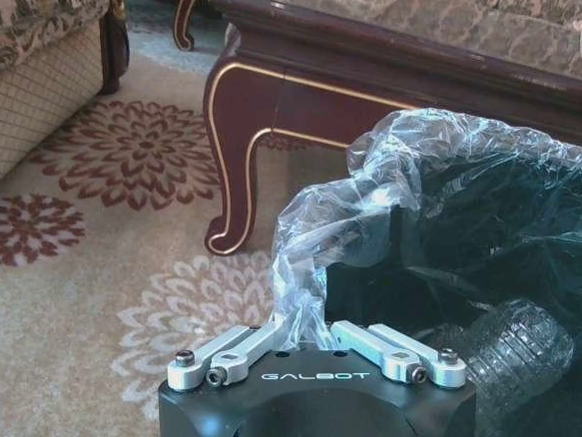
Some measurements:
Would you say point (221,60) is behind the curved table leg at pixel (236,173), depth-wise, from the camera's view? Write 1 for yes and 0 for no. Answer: 0
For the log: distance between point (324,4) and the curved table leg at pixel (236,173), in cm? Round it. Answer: 31 centimetres
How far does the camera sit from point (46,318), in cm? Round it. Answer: 63 centimetres
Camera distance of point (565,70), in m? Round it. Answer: 0.60 metres
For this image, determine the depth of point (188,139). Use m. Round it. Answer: 1.18 metres
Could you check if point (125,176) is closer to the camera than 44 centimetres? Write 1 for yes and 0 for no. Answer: 0
